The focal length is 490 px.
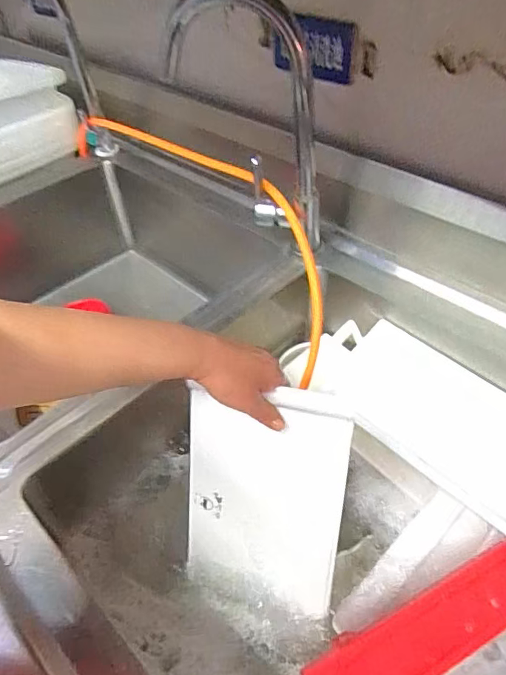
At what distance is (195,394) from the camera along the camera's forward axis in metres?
0.524

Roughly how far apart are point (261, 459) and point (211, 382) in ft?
0.438

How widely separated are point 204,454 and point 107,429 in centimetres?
23.1

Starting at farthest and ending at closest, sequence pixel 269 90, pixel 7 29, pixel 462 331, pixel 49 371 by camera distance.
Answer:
pixel 7 29
pixel 269 90
pixel 462 331
pixel 49 371

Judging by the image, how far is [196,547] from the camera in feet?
1.934

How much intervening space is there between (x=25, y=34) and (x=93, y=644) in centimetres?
148.3

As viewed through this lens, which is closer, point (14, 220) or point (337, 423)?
point (337, 423)

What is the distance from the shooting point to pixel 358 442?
65.8 cm

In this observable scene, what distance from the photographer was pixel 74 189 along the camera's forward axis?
3.540ft

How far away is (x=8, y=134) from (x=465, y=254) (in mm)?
883

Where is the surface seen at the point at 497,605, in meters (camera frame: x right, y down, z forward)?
(0.271, 0.297, 0.539)

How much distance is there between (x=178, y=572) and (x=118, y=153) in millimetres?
857

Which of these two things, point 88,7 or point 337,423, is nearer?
point 337,423

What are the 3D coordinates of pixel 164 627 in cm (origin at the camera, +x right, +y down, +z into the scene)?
(-10.3, 33.8, 56.5)

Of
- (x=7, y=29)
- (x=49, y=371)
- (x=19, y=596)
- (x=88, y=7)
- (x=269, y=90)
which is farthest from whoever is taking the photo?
(x=7, y=29)

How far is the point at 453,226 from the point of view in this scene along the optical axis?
0.636m

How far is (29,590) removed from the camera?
43.8 cm

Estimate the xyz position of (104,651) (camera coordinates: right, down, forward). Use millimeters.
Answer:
(-123, 261, 404)

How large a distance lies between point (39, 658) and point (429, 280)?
2.012 feet

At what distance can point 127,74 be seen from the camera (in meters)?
1.023

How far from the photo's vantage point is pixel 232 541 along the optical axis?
57.2 centimetres

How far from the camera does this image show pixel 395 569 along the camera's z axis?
59.4cm

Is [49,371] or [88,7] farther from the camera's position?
[88,7]
